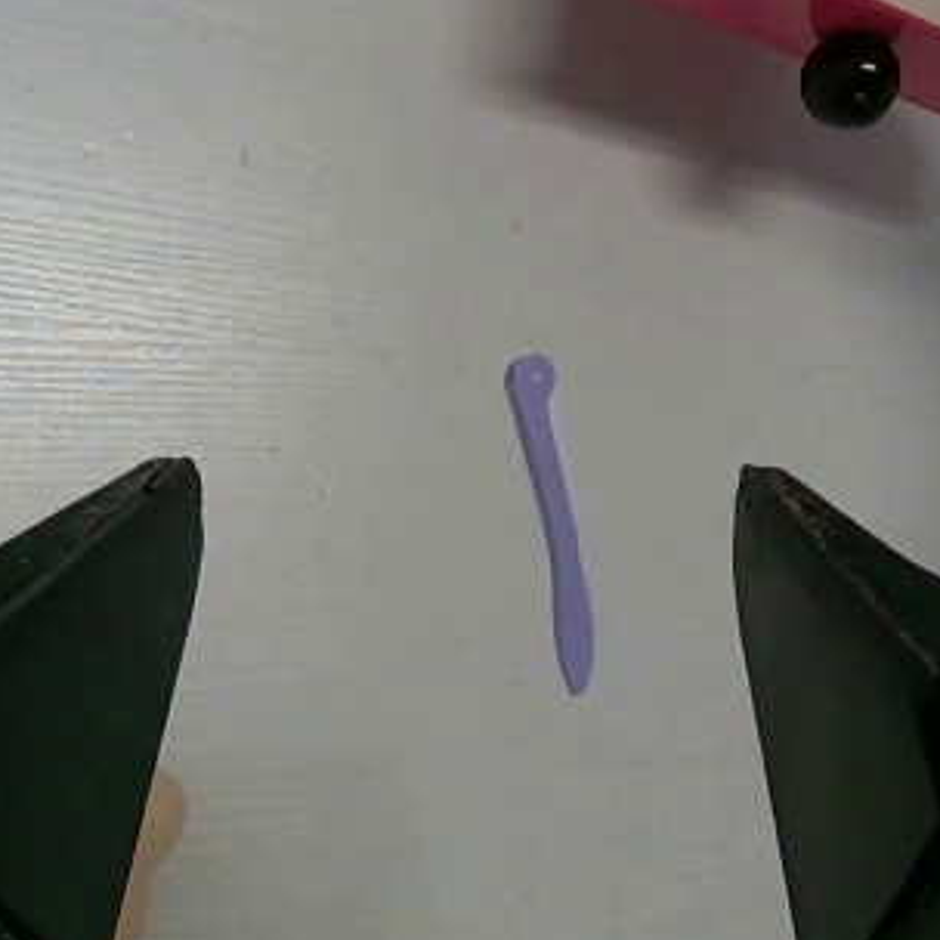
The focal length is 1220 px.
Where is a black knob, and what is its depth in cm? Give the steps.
Pixel: (848, 69)
Opposite edges: (802, 81), (898, 81)
Apparent size = 898 - 802 = 96 px
True size ~ 2.9 cm
Depth = focal length * true size / apparent size = 1220 * 2.9 / 96 = 36.9 cm
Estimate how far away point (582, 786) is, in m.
0.374
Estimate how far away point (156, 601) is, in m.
0.133
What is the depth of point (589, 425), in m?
0.397
